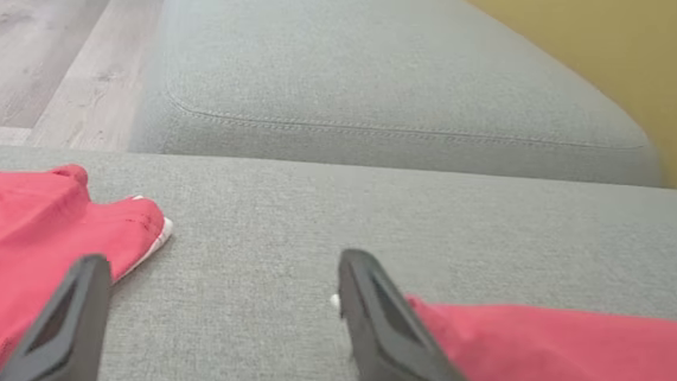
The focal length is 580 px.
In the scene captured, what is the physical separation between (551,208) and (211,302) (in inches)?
9.59

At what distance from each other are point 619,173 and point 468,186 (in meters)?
0.315

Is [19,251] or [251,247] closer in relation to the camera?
[19,251]

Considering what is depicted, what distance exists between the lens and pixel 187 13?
798mm

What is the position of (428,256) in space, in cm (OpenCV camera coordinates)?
(4.6, 3.5, 31.5)

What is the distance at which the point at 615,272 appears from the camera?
334 millimetres

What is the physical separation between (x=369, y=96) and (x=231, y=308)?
1.290 ft

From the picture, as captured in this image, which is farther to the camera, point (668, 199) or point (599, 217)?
point (668, 199)

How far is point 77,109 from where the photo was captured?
1244 mm

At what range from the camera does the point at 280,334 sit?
241 mm

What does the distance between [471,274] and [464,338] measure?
0.353 ft

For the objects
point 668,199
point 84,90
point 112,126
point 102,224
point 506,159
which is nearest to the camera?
point 102,224

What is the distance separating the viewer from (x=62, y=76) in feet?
4.582

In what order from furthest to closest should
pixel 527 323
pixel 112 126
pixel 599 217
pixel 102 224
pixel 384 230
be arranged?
pixel 112 126, pixel 599 217, pixel 384 230, pixel 102 224, pixel 527 323

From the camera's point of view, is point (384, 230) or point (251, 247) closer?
point (251, 247)

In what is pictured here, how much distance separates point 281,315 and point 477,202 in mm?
186

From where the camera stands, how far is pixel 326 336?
0.245m

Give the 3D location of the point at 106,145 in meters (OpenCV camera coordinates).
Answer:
(-0.472, -0.095, 1.129)

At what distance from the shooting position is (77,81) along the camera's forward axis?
138.7 cm

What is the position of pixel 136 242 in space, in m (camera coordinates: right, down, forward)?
(-0.093, 0.024, 0.258)

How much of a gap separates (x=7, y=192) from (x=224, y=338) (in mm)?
135

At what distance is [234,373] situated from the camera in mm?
219

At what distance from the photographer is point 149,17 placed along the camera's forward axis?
1979 mm
